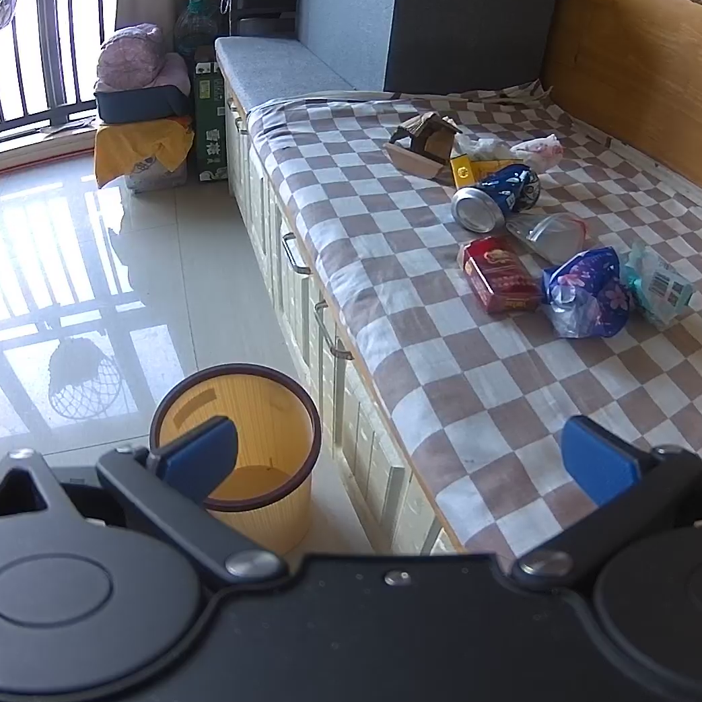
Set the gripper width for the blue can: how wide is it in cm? 5.9 centimeters
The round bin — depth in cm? 57.5 centimeters
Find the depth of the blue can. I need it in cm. 53.0 centimeters
